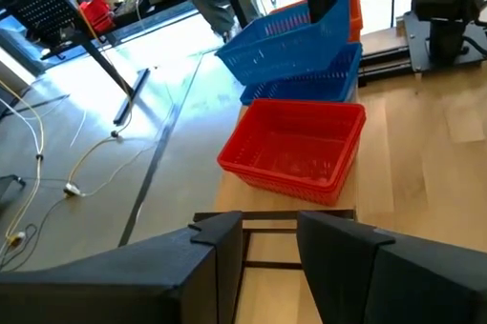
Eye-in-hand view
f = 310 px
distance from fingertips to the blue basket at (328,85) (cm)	40.0
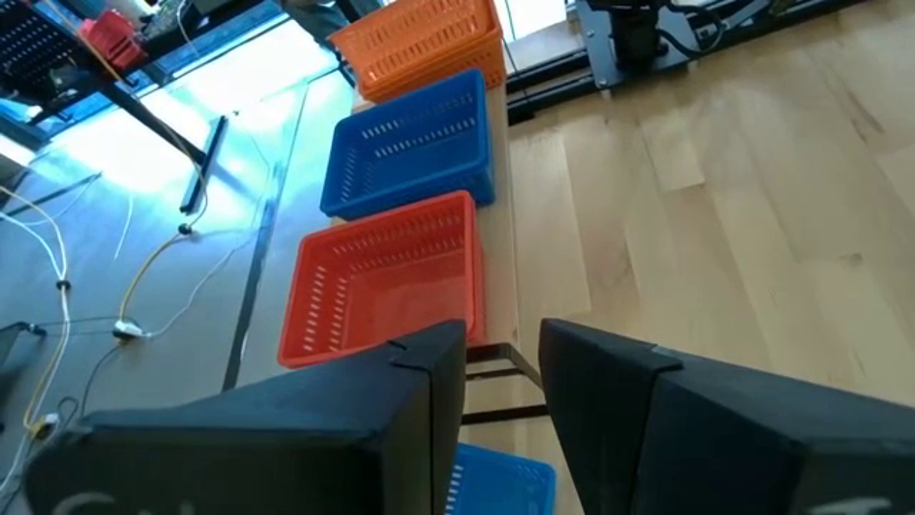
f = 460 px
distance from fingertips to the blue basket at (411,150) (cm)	39.3
